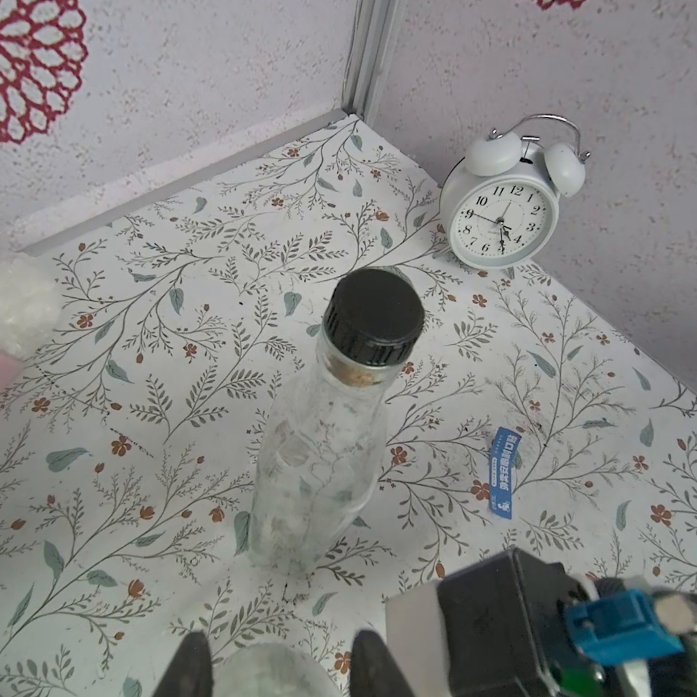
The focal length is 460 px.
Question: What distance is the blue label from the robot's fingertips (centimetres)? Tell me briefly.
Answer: Distance is 37.5 cm.

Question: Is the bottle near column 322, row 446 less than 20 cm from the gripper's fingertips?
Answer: yes

